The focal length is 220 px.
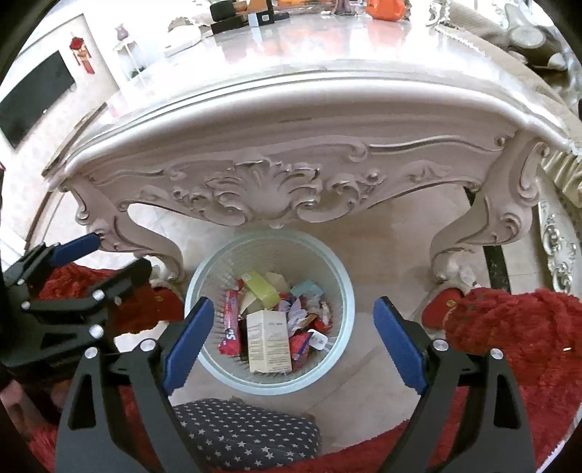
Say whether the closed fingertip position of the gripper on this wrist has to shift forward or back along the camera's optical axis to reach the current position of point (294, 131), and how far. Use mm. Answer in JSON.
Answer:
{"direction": "forward", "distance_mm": 35}

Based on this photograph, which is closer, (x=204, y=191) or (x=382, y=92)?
(x=382, y=92)

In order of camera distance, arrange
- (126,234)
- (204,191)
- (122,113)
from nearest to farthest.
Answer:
(122,113)
(204,191)
(126,234)

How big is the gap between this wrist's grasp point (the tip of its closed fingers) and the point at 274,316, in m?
0.213

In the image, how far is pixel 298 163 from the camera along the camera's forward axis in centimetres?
20.4

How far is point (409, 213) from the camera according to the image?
22.92 inches

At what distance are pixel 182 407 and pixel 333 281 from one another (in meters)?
0.334

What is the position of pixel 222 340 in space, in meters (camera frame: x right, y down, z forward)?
(-0.117, 0.164, 0.323)

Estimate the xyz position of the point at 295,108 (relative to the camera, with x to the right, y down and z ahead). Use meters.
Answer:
(0.000, -0.084, 0.126)

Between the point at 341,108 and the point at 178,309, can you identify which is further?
the point at 178,309

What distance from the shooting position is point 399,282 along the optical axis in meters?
0.500

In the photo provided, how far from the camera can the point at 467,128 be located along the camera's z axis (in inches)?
5.70

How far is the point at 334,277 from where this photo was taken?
0.311 metres

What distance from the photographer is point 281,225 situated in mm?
300

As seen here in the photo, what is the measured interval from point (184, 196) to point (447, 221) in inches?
26.41

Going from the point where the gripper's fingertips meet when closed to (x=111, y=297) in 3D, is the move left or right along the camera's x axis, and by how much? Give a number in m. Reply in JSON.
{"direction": "left", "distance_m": 0.101}

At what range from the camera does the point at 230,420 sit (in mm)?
243

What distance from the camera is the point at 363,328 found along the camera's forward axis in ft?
1.530

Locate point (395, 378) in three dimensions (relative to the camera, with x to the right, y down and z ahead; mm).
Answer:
(231, 320, 402)

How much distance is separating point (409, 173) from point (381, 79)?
139 mm

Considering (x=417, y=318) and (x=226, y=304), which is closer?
(x=226, y=304)

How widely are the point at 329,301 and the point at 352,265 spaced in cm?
18.7

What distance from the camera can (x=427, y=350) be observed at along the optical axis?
0.066 m

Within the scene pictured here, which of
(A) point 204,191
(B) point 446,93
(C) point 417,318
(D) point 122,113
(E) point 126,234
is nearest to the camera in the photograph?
(B) point 446,93

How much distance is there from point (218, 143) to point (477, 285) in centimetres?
56.1

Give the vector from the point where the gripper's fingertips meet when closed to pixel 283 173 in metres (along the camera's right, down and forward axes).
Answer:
(-0.012, -0.101, 0.082)

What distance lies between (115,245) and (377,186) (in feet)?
1.613
